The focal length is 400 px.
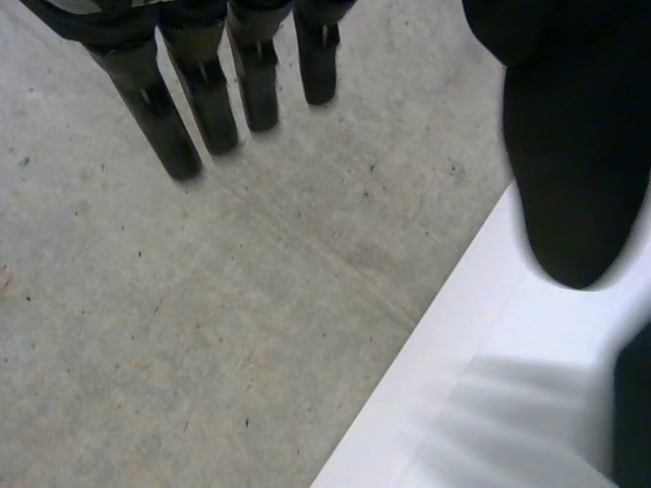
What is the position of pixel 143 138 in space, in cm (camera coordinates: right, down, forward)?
(-22.6, -13.5, 49.1)

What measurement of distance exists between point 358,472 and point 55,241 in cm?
41.0

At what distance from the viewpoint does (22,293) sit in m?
0.434

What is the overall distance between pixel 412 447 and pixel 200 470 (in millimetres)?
249

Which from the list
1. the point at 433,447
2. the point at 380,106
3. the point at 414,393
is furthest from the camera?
the point at 380,106

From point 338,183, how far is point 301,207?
60 mm

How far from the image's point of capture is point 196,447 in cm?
43.5

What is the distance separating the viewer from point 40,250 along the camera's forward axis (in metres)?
0.445

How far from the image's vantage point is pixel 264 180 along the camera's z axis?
1.666 ft

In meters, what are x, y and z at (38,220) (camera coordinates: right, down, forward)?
(-0.329, -0.031, 0.451)

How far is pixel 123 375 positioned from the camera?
436 millimetres

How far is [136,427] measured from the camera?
0.429m

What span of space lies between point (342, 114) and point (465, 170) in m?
0.189

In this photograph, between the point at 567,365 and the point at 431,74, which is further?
the point at 431,74

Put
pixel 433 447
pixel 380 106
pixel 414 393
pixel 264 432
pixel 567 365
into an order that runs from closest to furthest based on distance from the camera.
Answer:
1. pixel 567 365
2. pixel 433 447
3. pixel 414 393
4. pixel 264 432
5. pixel 380 106

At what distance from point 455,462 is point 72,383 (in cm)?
39.4

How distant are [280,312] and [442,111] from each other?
14.43 inches

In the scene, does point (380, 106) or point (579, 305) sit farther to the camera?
point (380, 106)

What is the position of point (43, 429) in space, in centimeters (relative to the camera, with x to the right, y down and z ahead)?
(-29.6, 19.0, 41.3)

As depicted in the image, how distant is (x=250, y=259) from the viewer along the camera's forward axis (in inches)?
19.10

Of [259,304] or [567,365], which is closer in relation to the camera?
[567,365]

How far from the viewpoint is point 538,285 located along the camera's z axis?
1.017ft

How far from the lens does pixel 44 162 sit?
0.465 m
